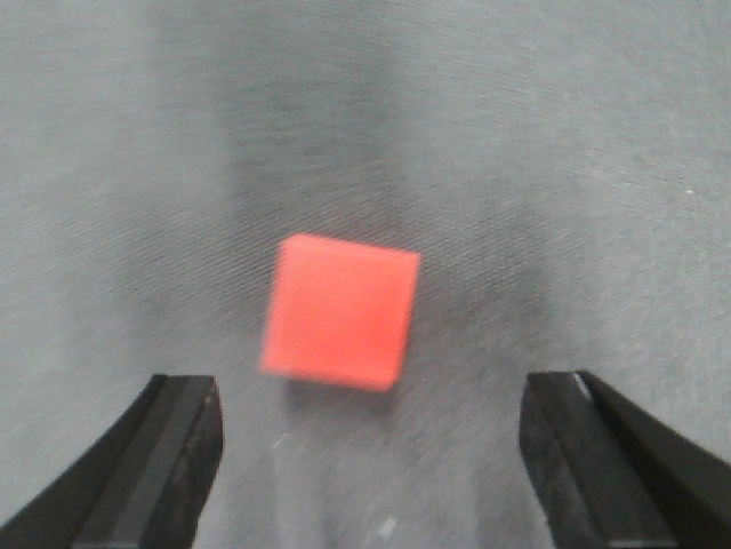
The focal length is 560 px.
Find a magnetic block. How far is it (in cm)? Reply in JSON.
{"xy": [344, 294], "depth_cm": 14.4}
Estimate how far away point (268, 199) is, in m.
0.176
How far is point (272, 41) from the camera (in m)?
0.176
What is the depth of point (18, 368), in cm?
17.5
